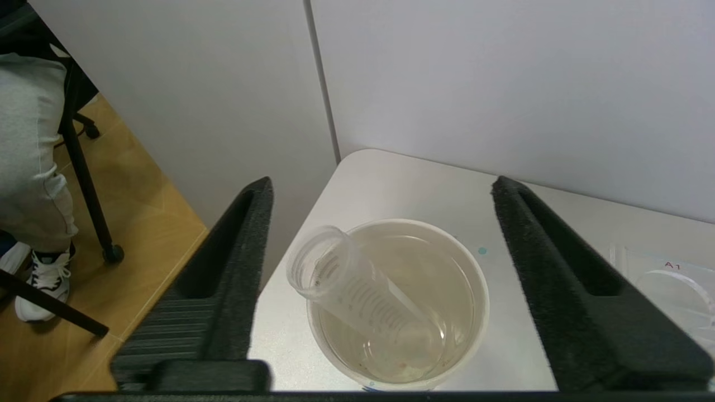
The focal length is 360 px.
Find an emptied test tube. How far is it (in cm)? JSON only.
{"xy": [336, 278], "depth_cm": 18.3}
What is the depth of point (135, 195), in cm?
142.7
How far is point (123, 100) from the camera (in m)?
0.551
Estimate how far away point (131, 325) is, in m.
1.090
